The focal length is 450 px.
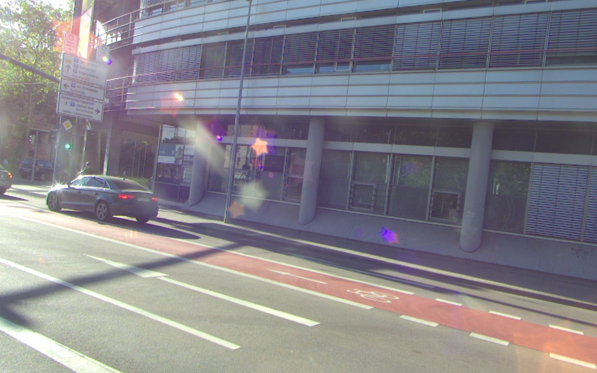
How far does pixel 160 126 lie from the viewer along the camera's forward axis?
27533 millimetres

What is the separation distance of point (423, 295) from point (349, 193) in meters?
8.04

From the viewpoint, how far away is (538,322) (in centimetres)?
763

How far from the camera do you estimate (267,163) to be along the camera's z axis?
2477 centimetres

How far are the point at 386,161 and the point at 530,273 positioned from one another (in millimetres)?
5996

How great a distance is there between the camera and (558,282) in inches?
481

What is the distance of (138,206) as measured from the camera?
1387 cm

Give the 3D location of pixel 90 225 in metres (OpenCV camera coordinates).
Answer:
(-5.99, 1.09, 12.92)

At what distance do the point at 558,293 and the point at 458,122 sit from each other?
6.05 m

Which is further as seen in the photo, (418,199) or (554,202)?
(418,199)

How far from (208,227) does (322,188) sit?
463cm

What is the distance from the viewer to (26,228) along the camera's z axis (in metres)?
10.8

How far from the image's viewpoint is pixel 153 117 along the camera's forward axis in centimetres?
2228

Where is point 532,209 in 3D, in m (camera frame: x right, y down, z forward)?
(7.14, 0.67, 13.49)

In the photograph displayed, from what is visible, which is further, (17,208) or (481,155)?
(17,208)

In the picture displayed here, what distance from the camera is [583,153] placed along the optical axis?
42.9ft

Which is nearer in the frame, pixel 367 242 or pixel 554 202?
pixel 554 202

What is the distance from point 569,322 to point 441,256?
5.97 meters

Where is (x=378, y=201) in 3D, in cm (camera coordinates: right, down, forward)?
(293, 52, 1620)

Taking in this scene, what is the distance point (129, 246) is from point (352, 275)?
16.6ft

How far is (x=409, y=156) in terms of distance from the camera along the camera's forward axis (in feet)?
51.3

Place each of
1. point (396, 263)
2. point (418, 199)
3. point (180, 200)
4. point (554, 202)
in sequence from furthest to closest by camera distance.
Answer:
point (180, 200) → point (418, 199) → point (554, 202) → point (396, 263)

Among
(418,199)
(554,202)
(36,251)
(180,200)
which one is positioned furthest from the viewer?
(180,200)
